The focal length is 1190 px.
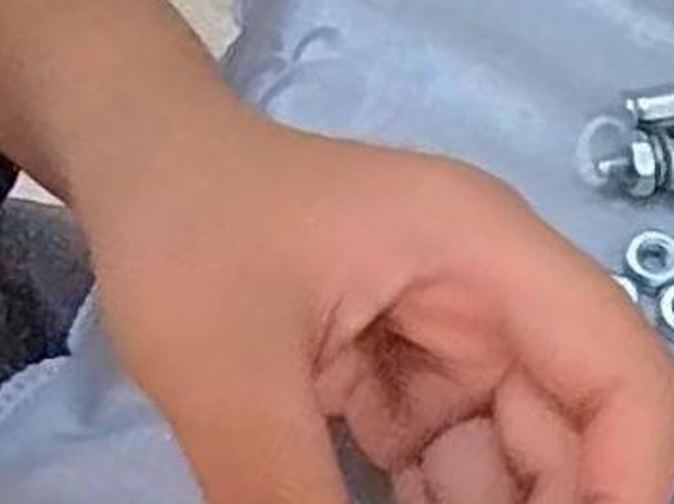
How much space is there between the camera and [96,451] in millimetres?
262

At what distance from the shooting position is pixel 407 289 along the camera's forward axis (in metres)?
0.19

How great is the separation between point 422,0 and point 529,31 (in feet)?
0.10

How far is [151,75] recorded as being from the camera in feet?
0.81

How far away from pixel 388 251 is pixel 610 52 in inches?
4.85

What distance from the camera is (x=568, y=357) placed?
18.1cm

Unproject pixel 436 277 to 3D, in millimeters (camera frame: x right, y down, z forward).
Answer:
(16, 4, 189)

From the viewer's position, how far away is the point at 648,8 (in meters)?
0.29

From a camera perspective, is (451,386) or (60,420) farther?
(60,420)

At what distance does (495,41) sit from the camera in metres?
0.30

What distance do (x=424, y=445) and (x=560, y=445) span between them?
3.1cm

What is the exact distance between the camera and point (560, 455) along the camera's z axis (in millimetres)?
193

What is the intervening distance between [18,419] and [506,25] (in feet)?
0.49

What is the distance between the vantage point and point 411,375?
210 millimetres

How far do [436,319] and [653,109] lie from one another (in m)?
0.11

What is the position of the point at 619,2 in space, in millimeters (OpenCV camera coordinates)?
(71, -63, 294)

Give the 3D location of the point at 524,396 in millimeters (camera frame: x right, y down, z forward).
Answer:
(31, 24, 195)

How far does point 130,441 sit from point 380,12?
0.412 feet

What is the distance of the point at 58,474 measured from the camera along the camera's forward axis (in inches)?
10.39
